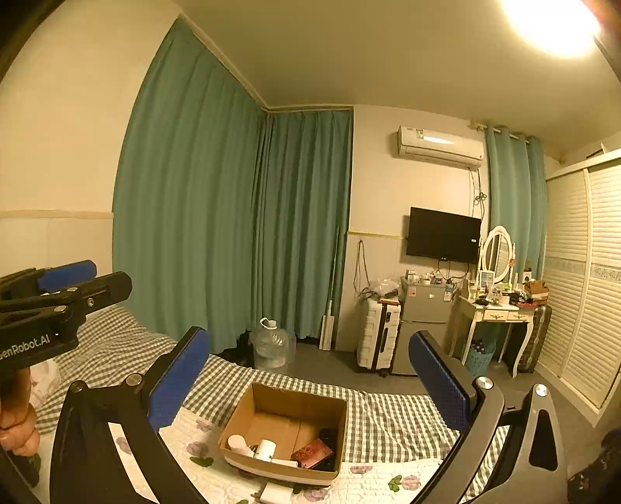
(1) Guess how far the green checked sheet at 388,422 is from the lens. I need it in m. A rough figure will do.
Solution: Approximately 0.5 meters.
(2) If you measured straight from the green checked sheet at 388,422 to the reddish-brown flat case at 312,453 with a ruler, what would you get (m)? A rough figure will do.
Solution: Somewhere around 0.2 meters.
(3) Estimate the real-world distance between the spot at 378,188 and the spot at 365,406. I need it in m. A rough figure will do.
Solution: Approximately 1.9 meters.
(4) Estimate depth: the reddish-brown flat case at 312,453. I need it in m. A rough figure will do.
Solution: Looks like 0.4 meters.
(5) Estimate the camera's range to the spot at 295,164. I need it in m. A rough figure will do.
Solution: About 2.2 meters from the camera.
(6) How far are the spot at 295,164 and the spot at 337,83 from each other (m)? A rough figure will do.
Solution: approx 0.9 meters
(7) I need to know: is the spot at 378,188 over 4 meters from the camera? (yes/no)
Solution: No.
